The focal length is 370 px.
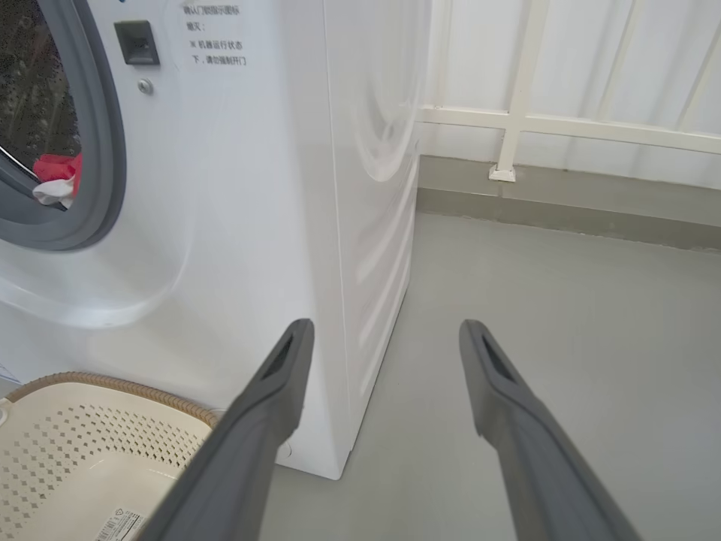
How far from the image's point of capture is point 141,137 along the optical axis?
23.3cm

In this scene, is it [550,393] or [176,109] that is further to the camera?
[550,393]

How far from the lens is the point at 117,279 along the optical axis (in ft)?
1.103

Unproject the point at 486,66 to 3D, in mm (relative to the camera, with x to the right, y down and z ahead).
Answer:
(291, -476, 832)

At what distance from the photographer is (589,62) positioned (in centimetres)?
79.9

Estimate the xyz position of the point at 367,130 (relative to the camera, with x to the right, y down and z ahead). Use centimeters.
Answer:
(0.5, -11.0, 28.5)

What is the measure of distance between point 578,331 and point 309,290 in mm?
567

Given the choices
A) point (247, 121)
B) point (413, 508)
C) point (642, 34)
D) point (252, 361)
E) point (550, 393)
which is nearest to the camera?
point (247, 121)

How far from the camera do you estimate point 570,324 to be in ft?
2.080

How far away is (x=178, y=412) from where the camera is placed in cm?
39.6

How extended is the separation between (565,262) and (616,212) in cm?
19.8

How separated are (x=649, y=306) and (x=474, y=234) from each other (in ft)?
1.230

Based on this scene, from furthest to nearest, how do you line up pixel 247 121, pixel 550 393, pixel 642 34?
pixel 642 34 → pixel 550 393 → pixel 247 121

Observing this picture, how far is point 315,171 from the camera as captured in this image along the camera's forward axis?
0.211 metres

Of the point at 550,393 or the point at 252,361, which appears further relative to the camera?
the point at 550,393

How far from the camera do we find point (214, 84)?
0.177m

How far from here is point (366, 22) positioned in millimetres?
236

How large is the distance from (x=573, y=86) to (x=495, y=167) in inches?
9.81

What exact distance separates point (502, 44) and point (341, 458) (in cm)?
88.6

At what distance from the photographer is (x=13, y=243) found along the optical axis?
35.5cm

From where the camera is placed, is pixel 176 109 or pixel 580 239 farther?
pixel 580 239

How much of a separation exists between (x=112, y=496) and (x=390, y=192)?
0.494 meters

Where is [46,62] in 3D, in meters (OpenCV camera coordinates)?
(-0.438, -0.290, 0.497)
